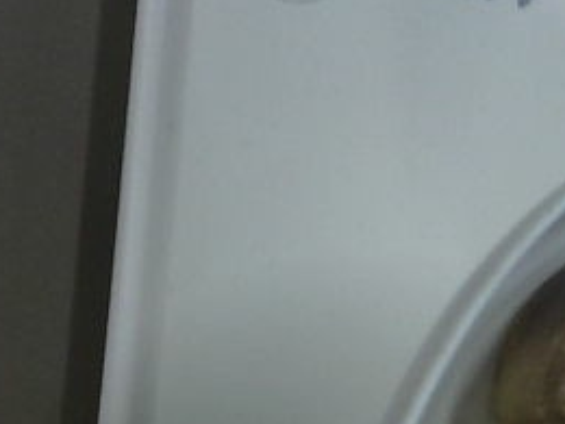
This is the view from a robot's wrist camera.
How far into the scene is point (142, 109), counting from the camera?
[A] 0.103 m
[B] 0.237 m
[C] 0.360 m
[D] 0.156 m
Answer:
[B]
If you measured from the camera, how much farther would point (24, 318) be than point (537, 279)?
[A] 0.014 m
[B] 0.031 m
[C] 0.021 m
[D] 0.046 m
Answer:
[D]
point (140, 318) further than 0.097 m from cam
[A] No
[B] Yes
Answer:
[B]
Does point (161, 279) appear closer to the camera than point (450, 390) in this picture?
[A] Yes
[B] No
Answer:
[B]
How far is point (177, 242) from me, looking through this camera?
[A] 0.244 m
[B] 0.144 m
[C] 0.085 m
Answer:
[A]
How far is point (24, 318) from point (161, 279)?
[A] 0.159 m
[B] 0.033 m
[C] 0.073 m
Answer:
[B]
